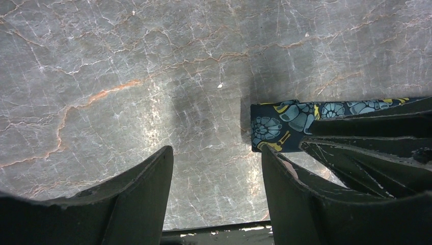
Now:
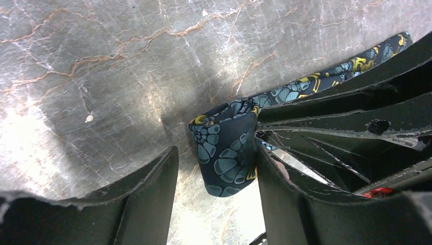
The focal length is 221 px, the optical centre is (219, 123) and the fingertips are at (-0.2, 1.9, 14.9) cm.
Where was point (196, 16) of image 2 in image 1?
[300, 36]
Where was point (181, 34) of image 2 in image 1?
[286, 47]
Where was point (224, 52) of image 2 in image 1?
[315, 64]
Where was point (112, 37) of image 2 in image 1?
[244, 43]
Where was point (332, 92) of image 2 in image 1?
[389, 112]
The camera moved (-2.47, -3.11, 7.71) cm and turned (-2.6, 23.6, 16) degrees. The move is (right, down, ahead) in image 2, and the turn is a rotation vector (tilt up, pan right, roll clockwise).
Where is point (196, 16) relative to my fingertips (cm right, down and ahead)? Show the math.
Same point in image 1: (300, 36)
Lens distortion: small
Without the rotation = (300, 36) rotated by (2.6, -23.6, -16) degrees = (180, 22)
Disparity in x = 180 - 196 = -16 px
Pixels from centre = 180 - 219 = -39 px
Depth = (focal length × move right - pixels from centre × move ahead) / disparity = (221 × (-2.47) - (-39) × 7.71) / (-16) = (-545.87 - (-300.69)) / (-16) = -245.18 / (-16) = 15.3 cm
Right of the camera = (x - centre x) × depth / focal length = (196 - 219) × 15.3 / 221 = -1.6 cm
Down from the camera = (y - centre y) × depth / focal length = (16 - 123) × 15.3 / 221 = -7.4 cm
From the fingertips = (right, down, depth) - fingertips = (-1.6, -7.4, 15.3) - (-0.2, 1.9, 14.9) = (-1.4, -9.3, 0.4) cm
Would closing now pinch that exact spot? no
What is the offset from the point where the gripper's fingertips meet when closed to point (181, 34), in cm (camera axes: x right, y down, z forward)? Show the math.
Same point in image 1: (286, 47)
Lens distortion: small
Without the rotation = (286, 47) rotated by (2.6, -23.6, -16) degrees = (170, 34)
Disparity in x = 170 - 181 = -11 px
Pixels from centre = 170 - 219 = -49 px
Depth = (focal length × move right - pixels from centre × move ahead) / disparity = (221 × (-2.47) - (-49) × 7.71) / (-11) = (-545.87 - (-377.79)) / (-11) = -168.08 / (-11) = 15.3 cm
Right of the camera = (x - centre x) × depth / focal length = (181 - 219) × 15.3 / 221 = -2.6 cm
Down from the camera = (y - centre y) × depth / focal length = (34 - 123) × 15.3 / 221 = -6.2 cm
From the fingertips = (right, down, depth) - fingertips = (-2.6, -6.2, 15.3) - (-0.2, 1.9, 14.9) = (-2.4, -8.1, 0.4) cm
Would closing now pinch that exact spot? no
